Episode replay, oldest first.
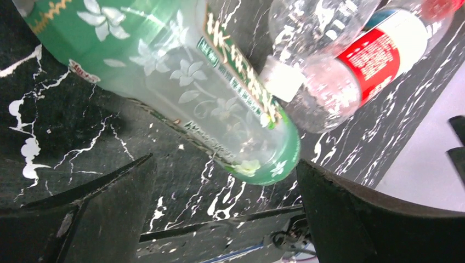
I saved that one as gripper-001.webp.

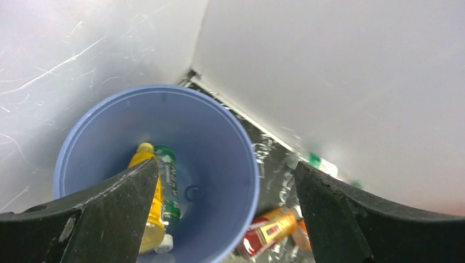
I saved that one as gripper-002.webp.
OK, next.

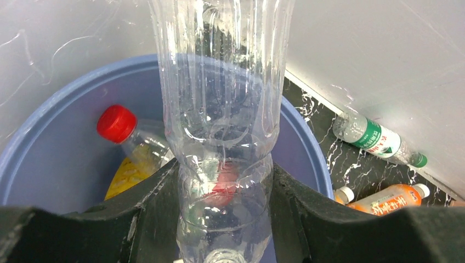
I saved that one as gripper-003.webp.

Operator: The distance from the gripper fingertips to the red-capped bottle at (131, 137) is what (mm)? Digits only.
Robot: 107
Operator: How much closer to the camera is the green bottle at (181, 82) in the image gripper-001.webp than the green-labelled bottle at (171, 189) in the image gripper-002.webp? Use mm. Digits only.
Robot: 341
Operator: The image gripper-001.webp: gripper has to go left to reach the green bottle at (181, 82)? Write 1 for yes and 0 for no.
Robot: 1
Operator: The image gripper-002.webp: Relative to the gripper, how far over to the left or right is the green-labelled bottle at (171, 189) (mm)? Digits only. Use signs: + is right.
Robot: -104
